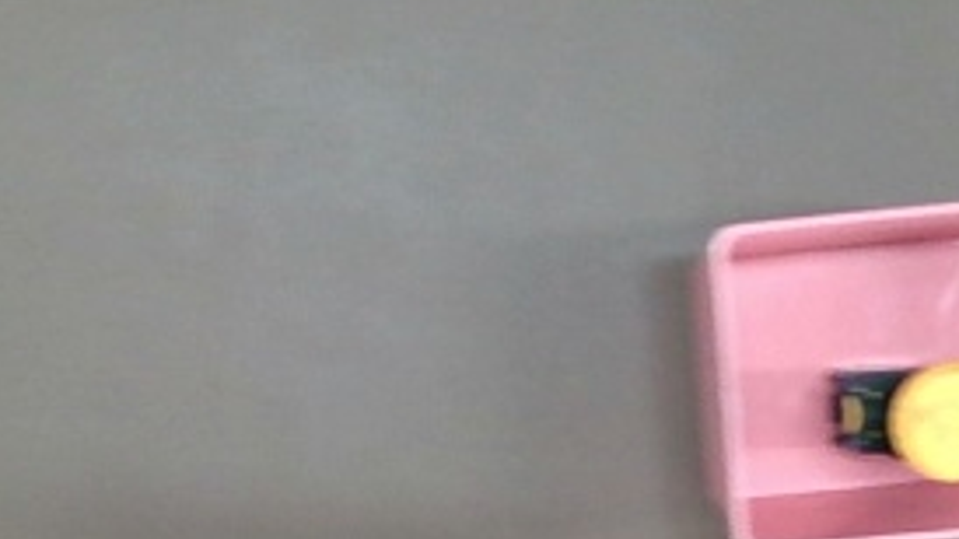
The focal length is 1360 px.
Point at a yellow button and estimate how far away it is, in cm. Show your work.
Location: (950, 425)
Edge pixels: (952, 362), (952, 481)
Span in pixels = 481 - 362 = 119 px
Real span ≈ 3.8 cm
Distance from the camera = focal length × real span / span in pixels = 1360 × 3.8 / 119 = 43.4 cm
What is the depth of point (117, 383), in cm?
51.4
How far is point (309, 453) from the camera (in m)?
0.516
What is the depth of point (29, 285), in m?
0.511
